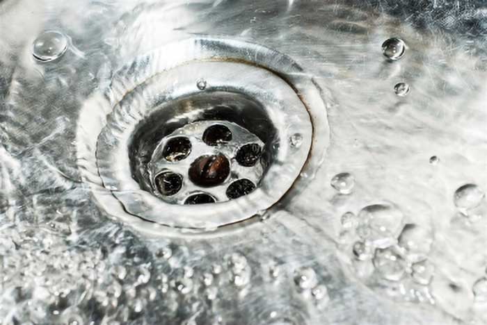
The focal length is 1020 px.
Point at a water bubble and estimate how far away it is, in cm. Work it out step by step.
Location: (382, 223)
Opposite edges: (371, 205), (394, 243)
Size in pixels = sqrt((394 - 371)^2 + (243 - 205)^2) = 44 px
Actual size ≈ 1.3 cm
Depth = focal length * actual size / size in pixels = 1020 * 1.3 / 44 = 30.1 cm
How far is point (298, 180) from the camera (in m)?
0.304
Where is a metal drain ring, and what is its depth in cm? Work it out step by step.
Location: (156, 101)
Opposite edges: (79, 157), (319, 94)
Size in pixels = sqrt((319 - 79)^2 + (157 - 94)^2) = 248 px
Actual size ≈ 7.8 cm
Depth = focal length * actual size / size in pixels = 1020 * 7.8 / 248 = 32.1 cm
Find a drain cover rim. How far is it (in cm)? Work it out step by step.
Location: (187, 55)
Opposite edges: (76, 145), (306, 74)
Size in pixels = sqrt((306 - 76)^2 + (145 - 74)^2) = 241 px
Actual size ≈ 7.7 cm
Depth = focal length * actual size / size in pixels = 1020 * 7.7 / 241 = 32.6 cm
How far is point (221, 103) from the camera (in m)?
0.332
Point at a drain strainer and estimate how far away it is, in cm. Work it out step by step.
Location: (202, 135)
Opposite edges: (83, 160), (323, 107)
Size in pixels = sqrt((323 - 83)^2 + (160 - 107)^2) = 246 px
Actual size ≈ 7.8 cm
Depth = focal length * actual size / size in pixels = 1020 * 7.8 / 246 = 32.3 cm
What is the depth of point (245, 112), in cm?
32.9
